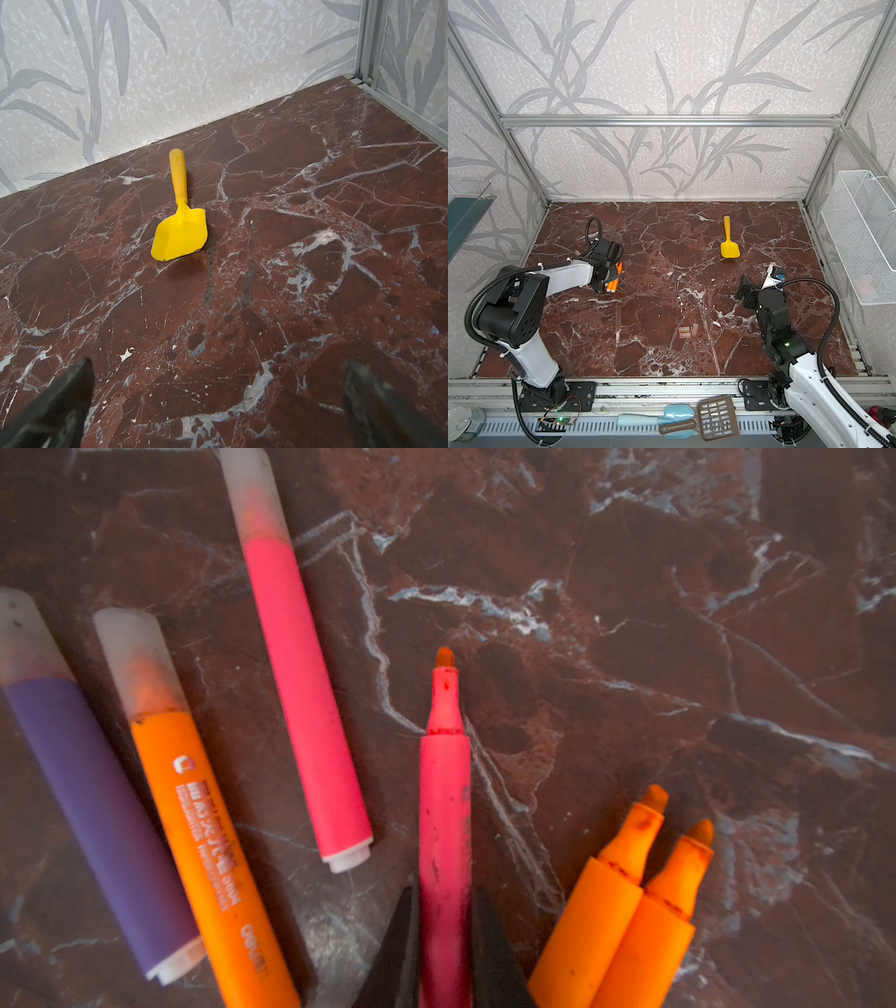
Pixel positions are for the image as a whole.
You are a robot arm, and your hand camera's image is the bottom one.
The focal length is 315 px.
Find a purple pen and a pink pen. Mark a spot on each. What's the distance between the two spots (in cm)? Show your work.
Purple pen: pixel (97, 811), depth ≈ 9.5 cm
Pink pen: pixel (299, 700), depth ≈ 9.4 cm
Gap across the image ≈ 6.9 cm
Depth gap = 9.5 - 9.4 = 0.1 cm
Distance = √(gap across the image² + depth gap²) = √(6.9² + 0.1²) = 6.9 cm
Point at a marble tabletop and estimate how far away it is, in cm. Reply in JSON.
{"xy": [630, 641], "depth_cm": 10.3}
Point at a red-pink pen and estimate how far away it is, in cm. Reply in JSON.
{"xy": [444, 788], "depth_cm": 8.5}
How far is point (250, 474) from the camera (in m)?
0.105
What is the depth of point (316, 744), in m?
0.093
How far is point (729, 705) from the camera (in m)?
0.099
